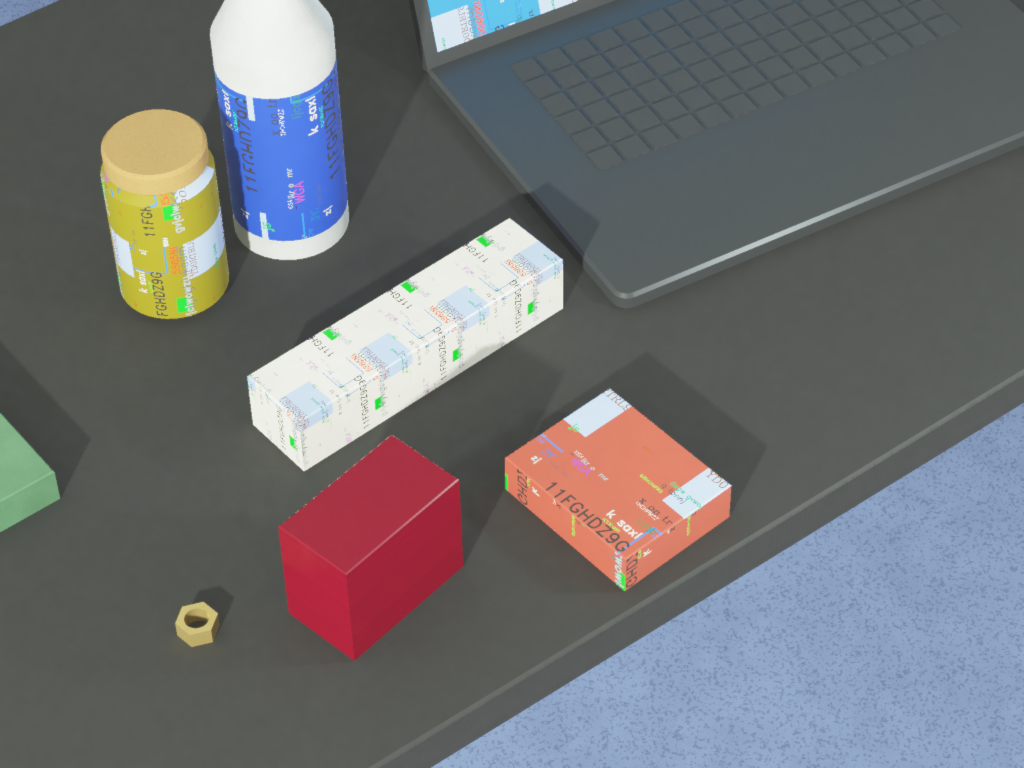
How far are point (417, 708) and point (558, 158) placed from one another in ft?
1.323

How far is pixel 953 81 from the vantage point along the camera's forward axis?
1.636 meters

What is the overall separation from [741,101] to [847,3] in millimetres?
120

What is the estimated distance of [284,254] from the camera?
5.091 ft

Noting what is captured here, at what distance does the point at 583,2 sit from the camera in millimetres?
1685

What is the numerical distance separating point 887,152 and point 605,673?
38.18 inches

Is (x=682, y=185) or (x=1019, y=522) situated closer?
(x=682, y=185)

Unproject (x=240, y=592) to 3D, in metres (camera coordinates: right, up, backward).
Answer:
(-0.141, -0.109, -1.385)

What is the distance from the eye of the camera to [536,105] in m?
1.627

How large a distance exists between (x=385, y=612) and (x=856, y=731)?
114.3 centimetres

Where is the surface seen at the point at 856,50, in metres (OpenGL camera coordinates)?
(0.215, 0.208, -1.656)

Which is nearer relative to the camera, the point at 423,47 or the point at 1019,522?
the point at 423,47

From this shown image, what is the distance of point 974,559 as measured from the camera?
2548 mm

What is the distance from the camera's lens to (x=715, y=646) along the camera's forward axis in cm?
248.1

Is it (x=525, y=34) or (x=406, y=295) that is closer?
(x=406, y=295)

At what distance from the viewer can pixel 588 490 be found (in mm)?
1393

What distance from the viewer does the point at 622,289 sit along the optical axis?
4.975ft

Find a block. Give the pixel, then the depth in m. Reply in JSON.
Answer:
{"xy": [372, 546], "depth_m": 1.313}
